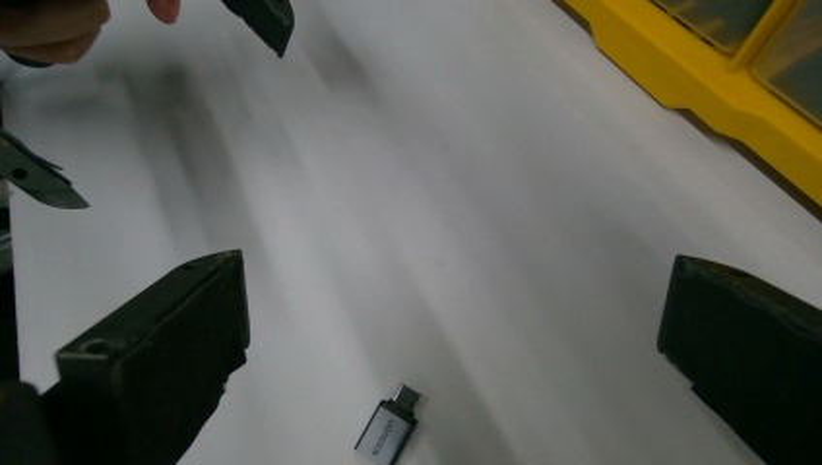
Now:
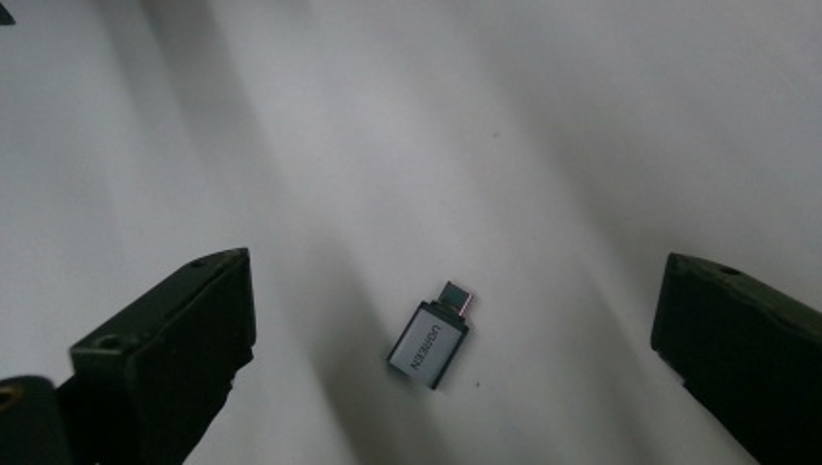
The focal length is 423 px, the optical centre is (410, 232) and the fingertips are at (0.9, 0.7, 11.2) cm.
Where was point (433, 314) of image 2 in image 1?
[389, 411]
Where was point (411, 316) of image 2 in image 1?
[373, 412]
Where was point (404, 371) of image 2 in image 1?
[367, 457]
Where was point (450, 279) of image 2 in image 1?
[405, 382]
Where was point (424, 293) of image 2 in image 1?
[383, 393]
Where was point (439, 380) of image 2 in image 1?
[394, 463]
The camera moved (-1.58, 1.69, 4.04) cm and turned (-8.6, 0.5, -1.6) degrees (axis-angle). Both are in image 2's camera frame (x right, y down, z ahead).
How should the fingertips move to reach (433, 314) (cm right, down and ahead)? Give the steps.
In image 1: (389, 411)
Lens distortion: small
Without the rotation = (389, 411) rotated by (8.6, -0.5, 1.6) degrees = (383, 340)
Disparity in x = 383 - 433 = -50 px
Pixels from centre = 383 - 410 = -27 px
Depth = (focal length * move right - pixels from centre * move ahead) / disparity = (423 * (-1.58) - (-27) * 4.04) / (-50) = (-668.34 - (-109.08)) / (-50) = -559.26 / (-50) = 11.2 cm
Right of the camera = (x - centre x) * depth / focal length = (433 - 410) * 11.2 / 423 = 0.6 cm
Down from the camera = (y - centre y) * depth / focal length = (314 - 232) * 11.2 / 423 = 2.2 cm
Offset = (right, down, depth) - fingertips = (0.6, 2.2, 11.2) - (0.9, 0.7, 11.2) = (-0.3, 1.5, 0.0) cm
Is that point where the fingertips would close? maybe
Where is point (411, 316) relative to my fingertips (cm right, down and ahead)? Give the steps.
In image 1: (373, 412)
Lens distortion: small
Without the rotation = (373, 412) rotated by (8.6, -0.5, 1.6) degrees = (367, 340)
Disparity in x = 367 - 411 = -44 px
Pixels from centre = 367 - 410 = -43 px
Depth = (focal length * move right - pixels from centre * move ahead) / disparity = (423 * (-1.58) - (-43) * 4.04) / (-44) = (-668.34 - (-173.72)) / (-44) = -494.62 / (-44) = 11.2 cm
Right of the camera = (x - centre x) * depth / focal length = (411 - 410) * 11.2 / 423 = 0.0 cm
Down from the camera = (y - centre y) * depth / focal length = (316 - 232) * 11.2 / 423 = 2.2 cm
Offset = (right, down, depth) - fingertips = (0.0, 2.2, 11.2) - (0.9, 0.7, 11.2) = (-0.9, 1.5, 0.0) cm
Is that point where the fingertips would close? maybe
